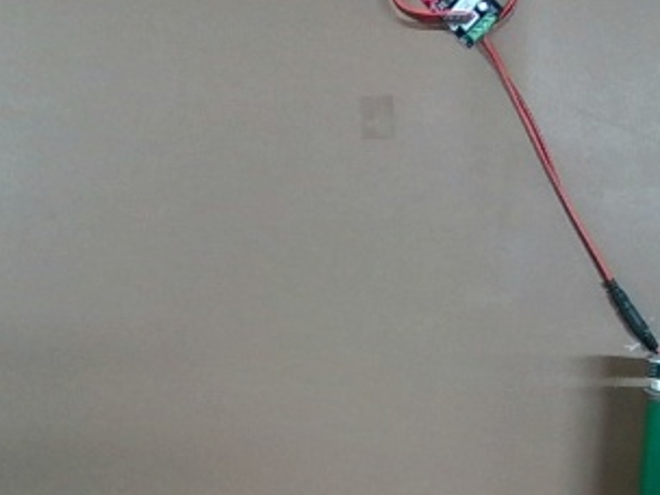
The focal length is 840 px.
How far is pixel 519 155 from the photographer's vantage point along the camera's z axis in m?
0.594

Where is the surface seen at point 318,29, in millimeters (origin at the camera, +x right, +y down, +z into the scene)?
(-8, -149, 592)

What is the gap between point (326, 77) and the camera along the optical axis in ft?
1.945

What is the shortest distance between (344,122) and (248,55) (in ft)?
0.263

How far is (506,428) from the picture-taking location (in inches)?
23.65

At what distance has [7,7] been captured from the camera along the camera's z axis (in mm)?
592

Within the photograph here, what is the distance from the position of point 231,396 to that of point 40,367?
0.452 ft

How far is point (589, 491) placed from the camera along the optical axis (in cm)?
60.2

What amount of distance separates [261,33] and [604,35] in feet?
0.781

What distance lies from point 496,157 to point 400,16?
117 millimetres

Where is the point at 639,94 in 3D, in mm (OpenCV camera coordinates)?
(217, -107, 592)

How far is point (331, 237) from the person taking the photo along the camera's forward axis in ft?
1.958

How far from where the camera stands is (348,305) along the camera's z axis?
0.598m

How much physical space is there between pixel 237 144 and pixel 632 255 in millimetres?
290

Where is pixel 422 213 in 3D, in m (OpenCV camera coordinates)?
(0.065, -0.023, 0.596)

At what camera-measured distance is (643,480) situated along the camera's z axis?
21.19 inches

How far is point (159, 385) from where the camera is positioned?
0.601 meters

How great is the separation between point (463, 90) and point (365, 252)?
5.20 inches
